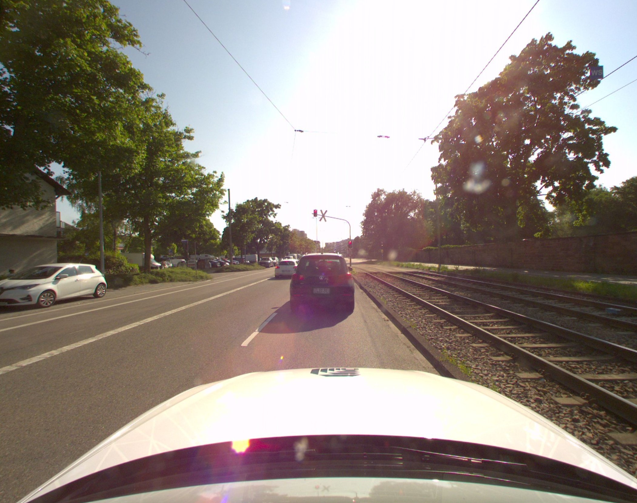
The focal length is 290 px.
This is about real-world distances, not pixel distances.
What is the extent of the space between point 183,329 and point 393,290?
9.13 metres

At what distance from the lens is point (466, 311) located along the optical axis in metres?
8.01

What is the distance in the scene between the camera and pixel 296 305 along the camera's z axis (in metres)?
8.21

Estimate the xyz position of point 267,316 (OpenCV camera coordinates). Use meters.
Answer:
(-1.30, 1.67, 7.71)

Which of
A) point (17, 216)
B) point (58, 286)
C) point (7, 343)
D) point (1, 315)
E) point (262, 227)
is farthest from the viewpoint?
point (262, 227)

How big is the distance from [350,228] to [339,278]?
2345 centimetres

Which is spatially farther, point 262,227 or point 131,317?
point 262,227

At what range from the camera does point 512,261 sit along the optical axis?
2240cm

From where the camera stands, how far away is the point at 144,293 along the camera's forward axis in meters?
15.3

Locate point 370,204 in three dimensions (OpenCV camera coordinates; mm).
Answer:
(13307, -11765, 74677)

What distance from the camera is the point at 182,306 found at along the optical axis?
9510mm

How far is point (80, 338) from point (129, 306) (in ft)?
16.1

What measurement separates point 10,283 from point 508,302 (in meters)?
16.9

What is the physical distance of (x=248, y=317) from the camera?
7.56m

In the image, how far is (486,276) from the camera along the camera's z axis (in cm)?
1554

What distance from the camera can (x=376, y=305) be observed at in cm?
925

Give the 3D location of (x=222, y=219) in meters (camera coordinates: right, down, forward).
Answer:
(-13.40, -4.39, 41.95)

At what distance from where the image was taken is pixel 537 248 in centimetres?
1970

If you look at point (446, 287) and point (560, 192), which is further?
point (560, 192)

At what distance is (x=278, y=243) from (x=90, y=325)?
188ft

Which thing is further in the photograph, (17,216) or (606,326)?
(17,216)

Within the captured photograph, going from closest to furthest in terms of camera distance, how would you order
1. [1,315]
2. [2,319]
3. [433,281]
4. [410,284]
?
[2,319]
[1,315]
[410,284]
[433,281]

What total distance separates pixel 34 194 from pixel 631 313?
20387 millimetres
